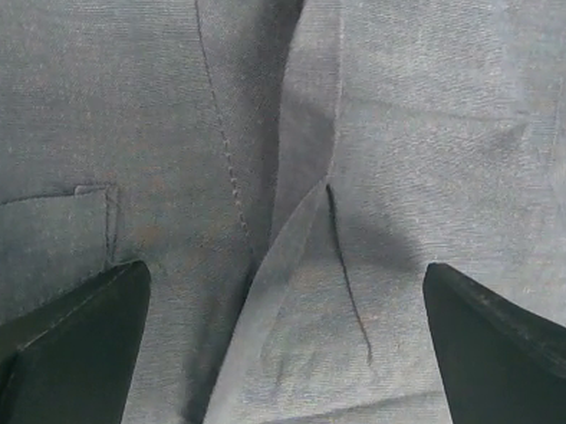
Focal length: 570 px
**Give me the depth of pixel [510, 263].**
about 0.177 m

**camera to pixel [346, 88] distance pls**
about 0.138 m

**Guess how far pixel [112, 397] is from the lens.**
about 0.123 m

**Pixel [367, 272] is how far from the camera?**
about 0.161 m

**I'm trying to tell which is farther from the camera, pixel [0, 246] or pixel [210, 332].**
pixel [210, 332]

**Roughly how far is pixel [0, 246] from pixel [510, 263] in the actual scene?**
about 0.145 m

